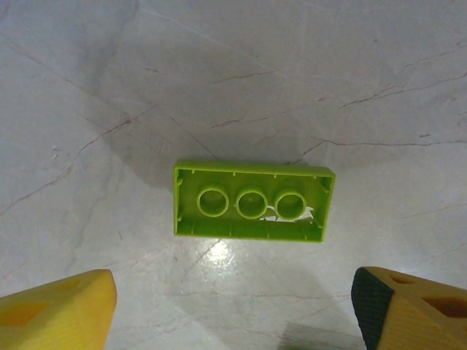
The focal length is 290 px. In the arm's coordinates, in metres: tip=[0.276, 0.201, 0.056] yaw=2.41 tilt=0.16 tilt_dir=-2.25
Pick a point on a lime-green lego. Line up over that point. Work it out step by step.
Lime-green lego: pixel (224, 200)
Spot straight below the gripper: (234, 237)
Error right in the picture ≈ -0.005 m
Error up in the picture ≈ 0.016 m
Picture right, in the arm's axes = (cos(yaw), sin(yaw)) = (cos(2.41), sin(2.41)) = (-0.744, 0.668)
Picture up, in the arm's axes = (-sin(yaw), cos(yaw)) = (-0.668, -0.744)
Move = error right × picture right + error up × picture up = -0.005 × (-0.744, 0.668) + 0.016 × (-0.668, -0.744) = (-0.007, -0.015) m
Goal = tip + move = (0.276, 0.201) + (-0.007, -0.015) = (0.269, 0.186) m
Length of the move = √((-0.007)² + (-0.015)²) = 0.017 m
Lined up before the move (within 0.02 m)? 0.017 < 0.02, so yes
